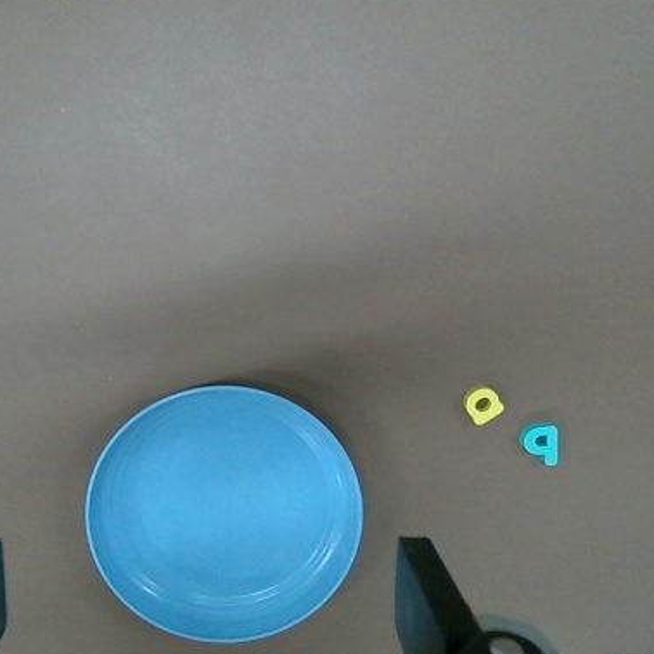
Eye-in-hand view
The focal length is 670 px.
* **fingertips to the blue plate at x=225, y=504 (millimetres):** 342
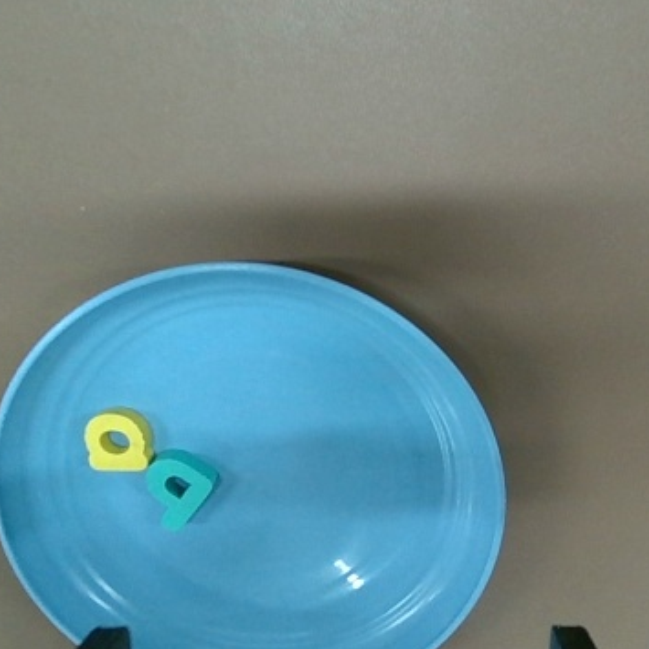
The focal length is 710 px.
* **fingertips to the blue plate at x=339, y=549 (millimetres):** 139
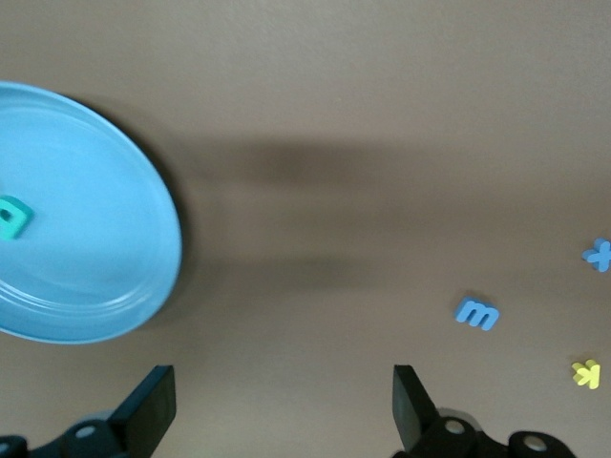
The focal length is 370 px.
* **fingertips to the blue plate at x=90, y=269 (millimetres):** 213
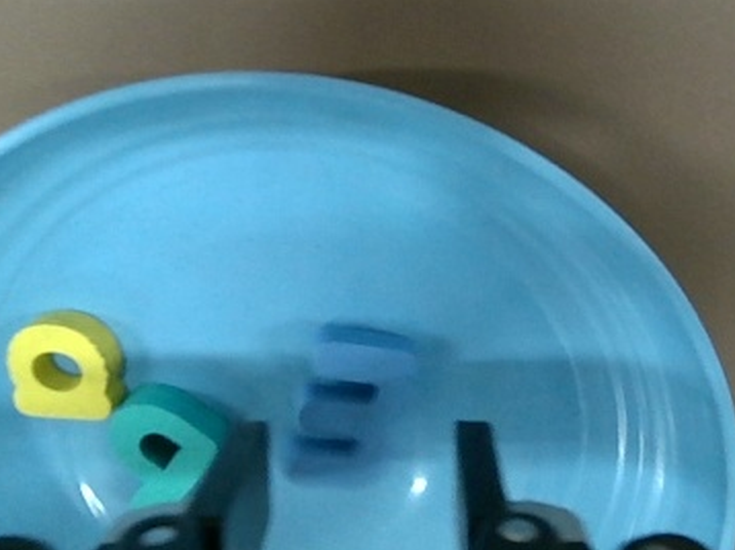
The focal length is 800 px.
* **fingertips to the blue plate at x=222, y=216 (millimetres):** 60
